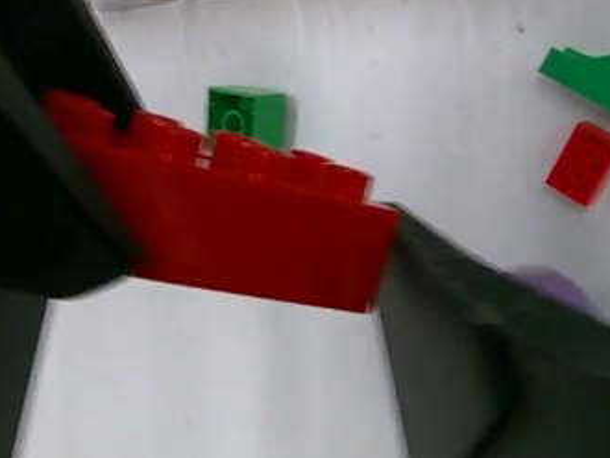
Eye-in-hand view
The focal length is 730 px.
(1) whats closer to the camera the small red lego at <594, 152> or the green brick at <250, 111>
(A) the green brick (B) the small red lego
Solution: (B) the small red lego
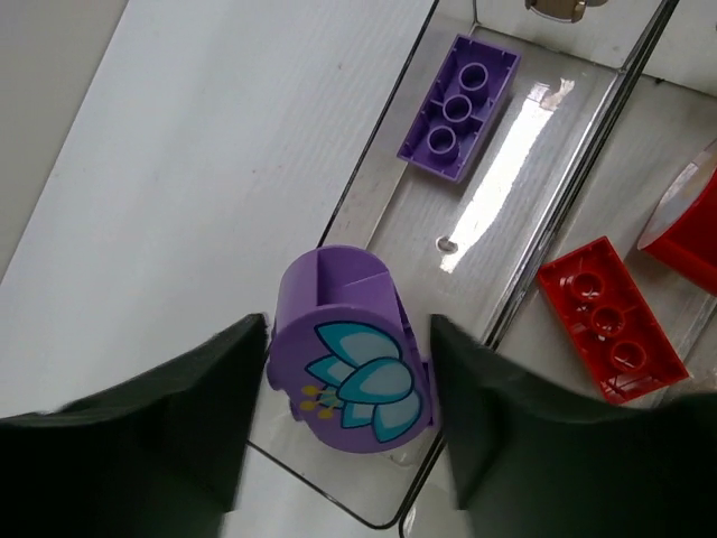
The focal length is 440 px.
(2) whats closer to the camera the small red lego at <631, 359> or the purple round lego at <350, 370>
(A) the purple round lego (B) the small red lego
Solution: (A) the purple round lego
